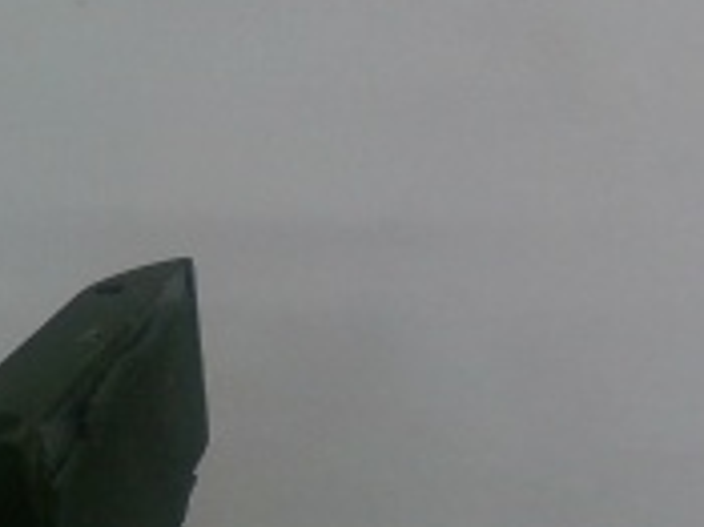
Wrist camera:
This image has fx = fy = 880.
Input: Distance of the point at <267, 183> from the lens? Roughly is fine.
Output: The depth is 8 in.
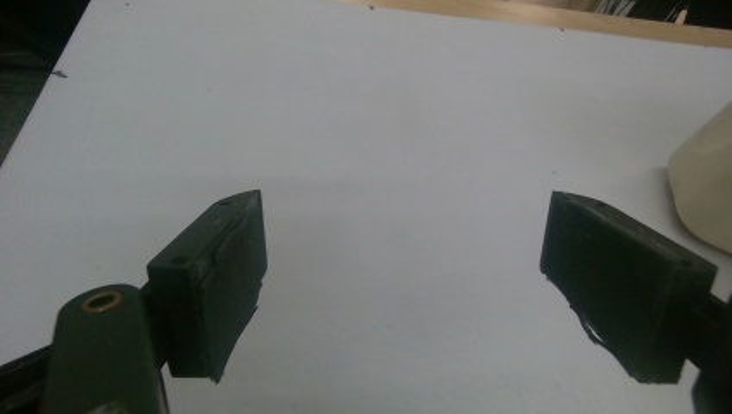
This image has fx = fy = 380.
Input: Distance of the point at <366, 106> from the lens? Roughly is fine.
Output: The depth is 10 in.
